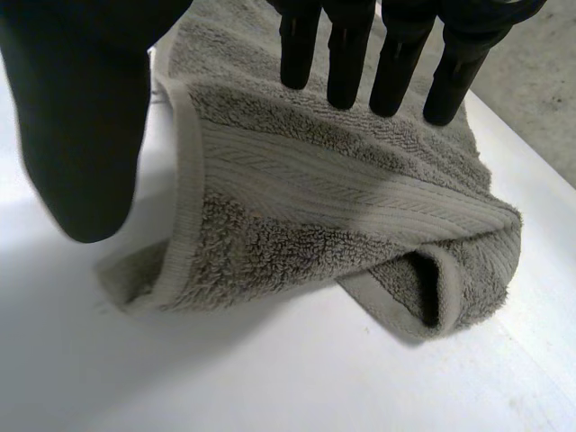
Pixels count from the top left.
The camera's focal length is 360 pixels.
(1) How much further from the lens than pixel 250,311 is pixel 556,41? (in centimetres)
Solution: 42.6 cm
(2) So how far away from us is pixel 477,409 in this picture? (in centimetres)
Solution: 16.7 cm
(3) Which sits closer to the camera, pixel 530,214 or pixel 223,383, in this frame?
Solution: pixel 223,383
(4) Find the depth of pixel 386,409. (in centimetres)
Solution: 14.3 cm
